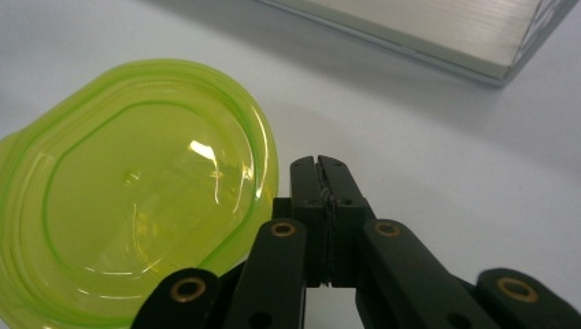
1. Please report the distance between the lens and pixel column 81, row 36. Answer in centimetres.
23.7 cm.
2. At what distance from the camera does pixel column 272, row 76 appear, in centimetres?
19.6 cm.
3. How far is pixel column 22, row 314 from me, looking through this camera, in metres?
0.111 m.
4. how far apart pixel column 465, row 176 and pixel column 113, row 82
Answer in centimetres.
20.3 cm.
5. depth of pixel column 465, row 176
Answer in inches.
6.0 in.
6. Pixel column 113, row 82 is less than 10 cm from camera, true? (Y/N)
N.
